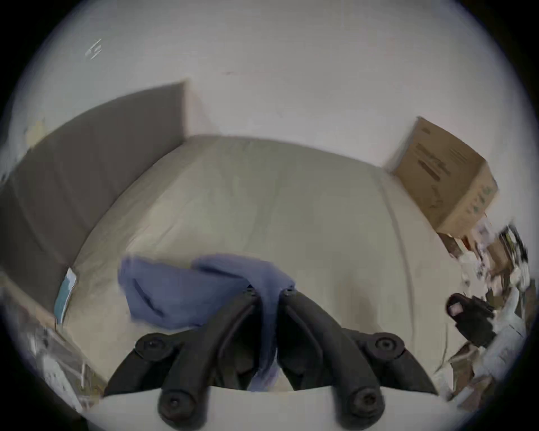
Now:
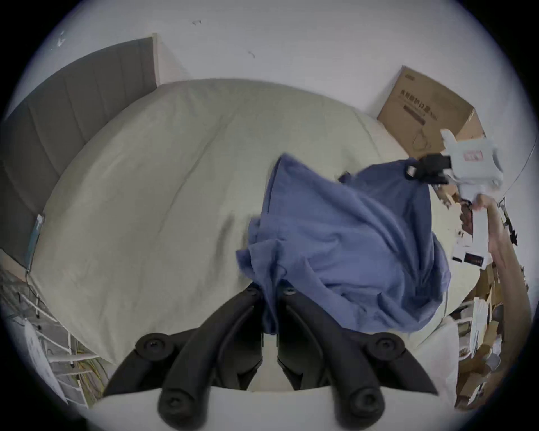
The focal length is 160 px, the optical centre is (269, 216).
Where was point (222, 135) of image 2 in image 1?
[264, 232]
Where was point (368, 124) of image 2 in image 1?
[386, 186]
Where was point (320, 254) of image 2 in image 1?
hidden
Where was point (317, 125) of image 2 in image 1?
[344, 206]
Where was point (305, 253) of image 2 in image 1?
hidden
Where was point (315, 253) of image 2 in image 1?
hidden
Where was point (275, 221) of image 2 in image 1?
hidden
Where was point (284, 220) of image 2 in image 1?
hidden
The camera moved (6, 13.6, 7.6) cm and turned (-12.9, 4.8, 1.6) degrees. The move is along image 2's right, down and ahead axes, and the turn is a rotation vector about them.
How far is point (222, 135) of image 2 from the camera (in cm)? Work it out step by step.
Match in image 1: (264, 232)
Lens distortion: too large to triangulate
Estimated depth ≈ 32.8 cm
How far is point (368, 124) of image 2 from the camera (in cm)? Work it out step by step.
Match in image 1: (386, 186)
Lens distortion: too large to triangulate
Estimated depth ≈ 64.7 cm
